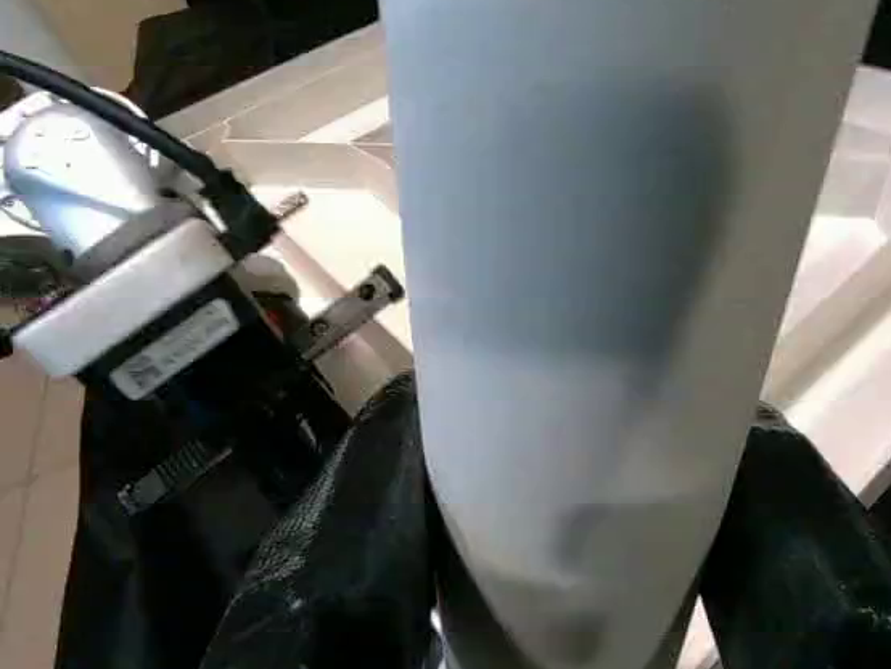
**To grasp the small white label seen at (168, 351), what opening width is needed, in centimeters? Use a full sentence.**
Measured across, the small white label seen at (168, 351) comes to 1.0 centimeters.

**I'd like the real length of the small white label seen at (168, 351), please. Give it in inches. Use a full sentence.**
End to end, the small white label seen at (168, 351) spans about 1.4 inches.

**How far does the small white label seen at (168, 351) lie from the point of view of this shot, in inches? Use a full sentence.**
The distance from the camera to the small white label seen at (168, 351) is 6.6 inches.

